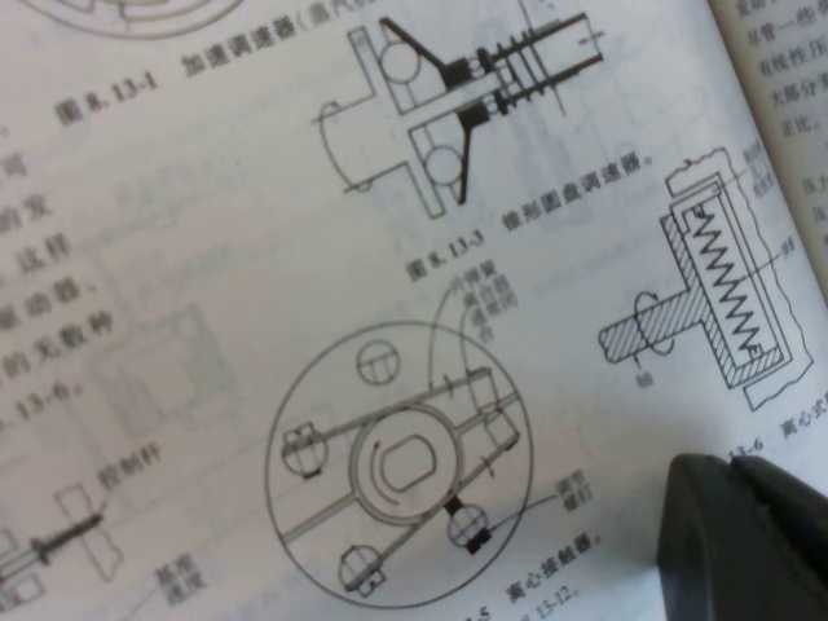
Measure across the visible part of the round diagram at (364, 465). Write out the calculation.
True size ≈ 3.8 cm
Edge pixels: (267, 465), (531, 465)
Size in pixels = 531 - 267 = 264 px
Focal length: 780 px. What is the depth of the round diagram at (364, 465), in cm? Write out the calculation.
Distance = focal length × true size / size in pixels = 780 × 3.8 / 264 = 11.2 cm
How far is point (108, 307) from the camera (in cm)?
9.8
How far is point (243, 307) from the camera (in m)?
0.10
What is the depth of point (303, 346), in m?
0.10
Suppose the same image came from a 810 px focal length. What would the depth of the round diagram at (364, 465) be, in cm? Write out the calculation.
Distance = focal length × true size / size in pixels = 810 × 3.8 / 264 = 11.7 cm
